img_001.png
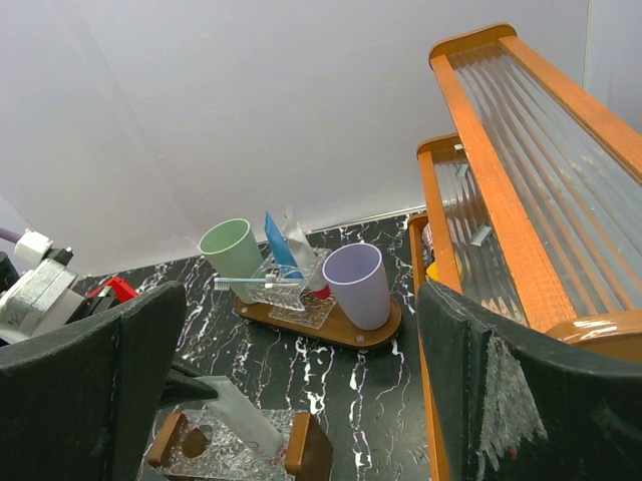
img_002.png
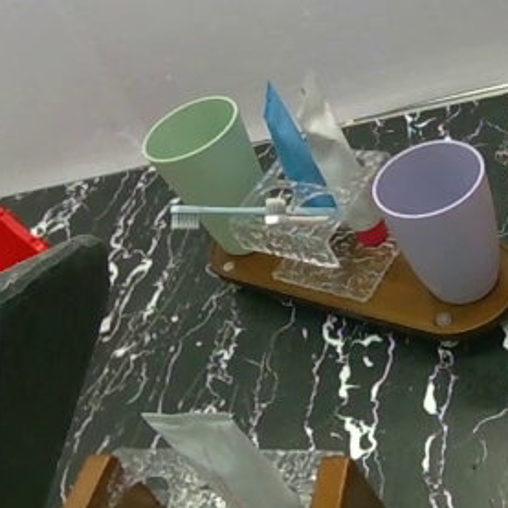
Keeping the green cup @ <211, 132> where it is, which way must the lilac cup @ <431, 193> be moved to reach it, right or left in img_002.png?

Left

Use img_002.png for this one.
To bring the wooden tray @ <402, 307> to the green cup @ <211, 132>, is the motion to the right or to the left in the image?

Left

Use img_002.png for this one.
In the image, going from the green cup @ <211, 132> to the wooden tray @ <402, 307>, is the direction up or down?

Down

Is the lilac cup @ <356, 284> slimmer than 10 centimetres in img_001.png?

Yep

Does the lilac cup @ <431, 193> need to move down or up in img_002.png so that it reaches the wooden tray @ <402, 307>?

Down

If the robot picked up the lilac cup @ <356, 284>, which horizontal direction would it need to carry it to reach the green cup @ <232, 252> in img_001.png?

Left

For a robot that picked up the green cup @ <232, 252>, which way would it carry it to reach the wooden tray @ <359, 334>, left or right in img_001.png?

Right

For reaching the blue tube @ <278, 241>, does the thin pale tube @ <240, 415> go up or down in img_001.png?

Up

